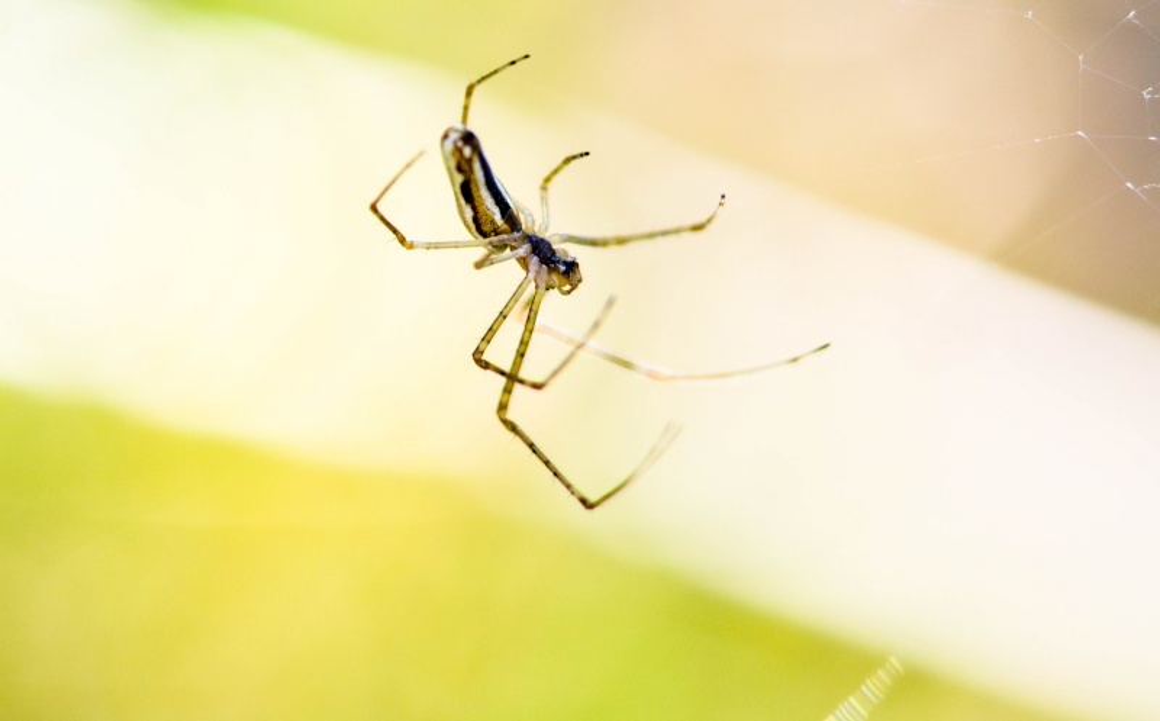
### depth from camera for the spider
Report lengths in millimeters. Leave out the unit.
38

### Say the depth of point x=167, y=150. Report lengths in millimeters. Leave out the unit.
52

### Please give distance of the spider located at x=540, y=273 from point x=790, y=86. Report lengths in millimeters. Leave out the unit.
17

### Checking: how far is point x=790, y=86 from my camera right now? Report lengths in millimeters. Leave out the unit.
48

### What is the true 3D distance from point x=167, y=150 to point x=598, y=213? Report lengths in millimeters. Leave out the unit.
19

### the depth at point x=598, y=213? Report lengths in millimeters. Leave out the unit.
51

